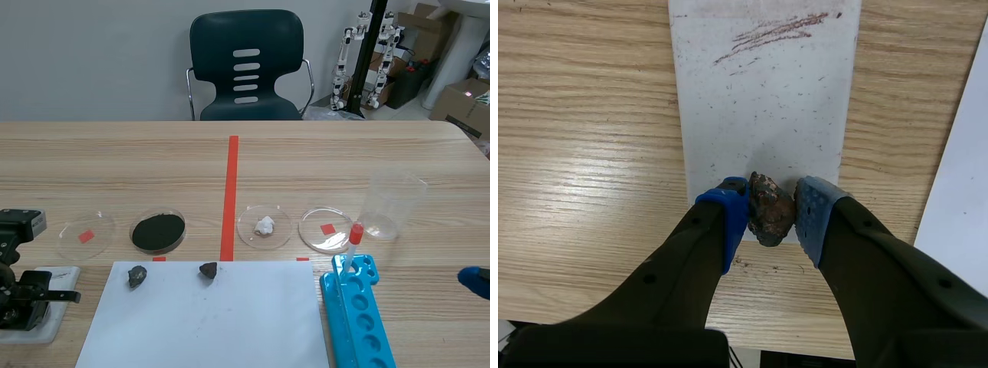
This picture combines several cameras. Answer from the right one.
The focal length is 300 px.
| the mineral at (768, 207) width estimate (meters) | 0.020 |
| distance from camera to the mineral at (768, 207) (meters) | 0.129 |
